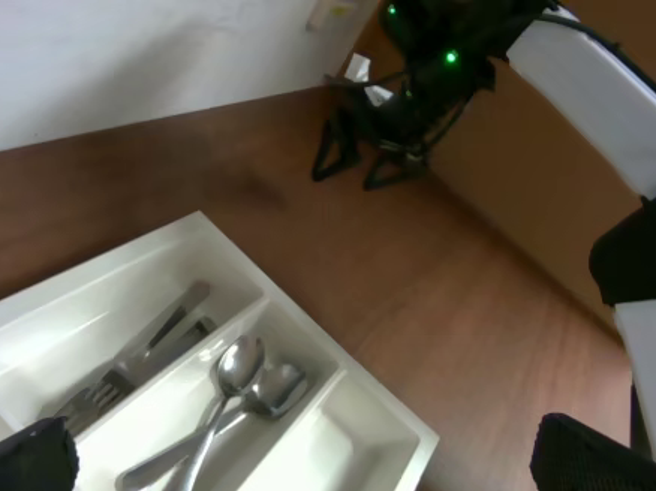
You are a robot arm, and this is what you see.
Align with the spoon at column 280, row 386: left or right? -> left
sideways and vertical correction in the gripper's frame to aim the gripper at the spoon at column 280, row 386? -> 26 mm to the left and 236 mm down
